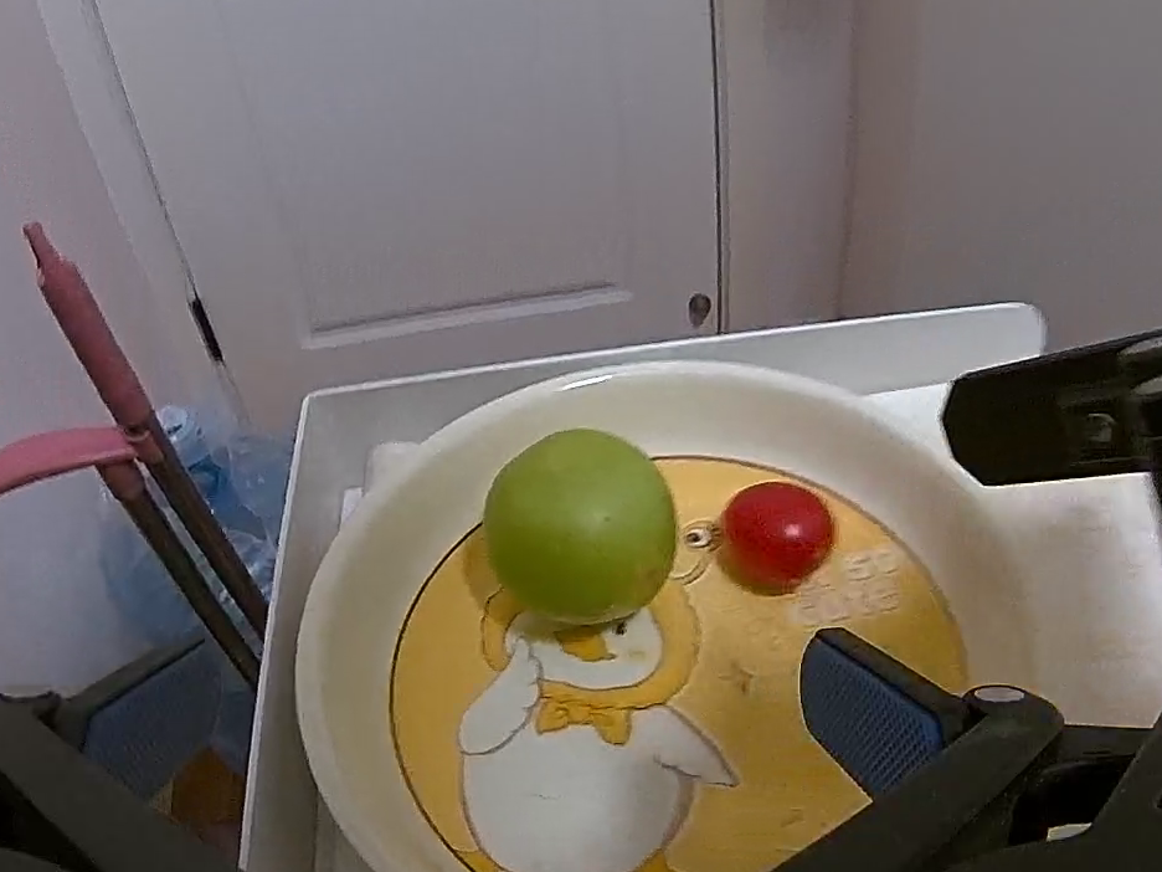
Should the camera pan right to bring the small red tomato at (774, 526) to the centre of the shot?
Yes
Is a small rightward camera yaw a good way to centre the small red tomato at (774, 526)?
Yes
